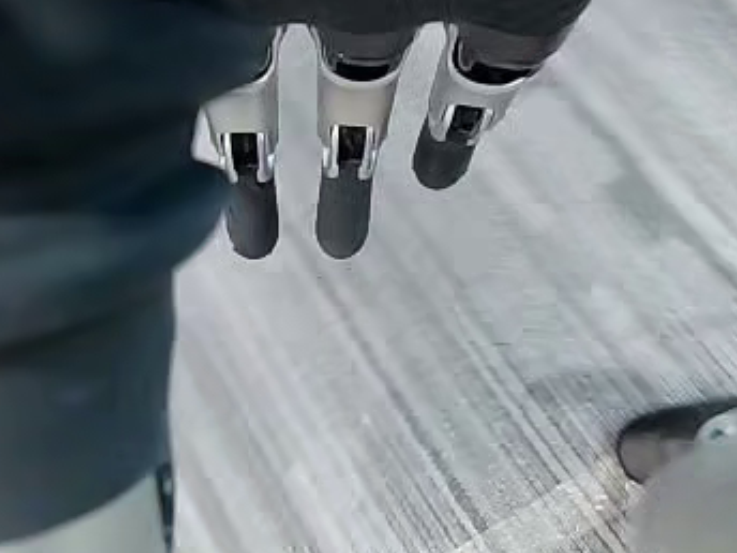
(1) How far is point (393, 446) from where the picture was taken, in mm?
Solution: 566 mm
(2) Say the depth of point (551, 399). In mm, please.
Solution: 537 mm
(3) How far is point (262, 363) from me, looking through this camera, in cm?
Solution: 61.2 cm
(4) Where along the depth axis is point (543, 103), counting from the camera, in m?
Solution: 0.569 m
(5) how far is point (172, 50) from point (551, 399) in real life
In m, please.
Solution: 0.522 m
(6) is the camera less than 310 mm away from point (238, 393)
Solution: no
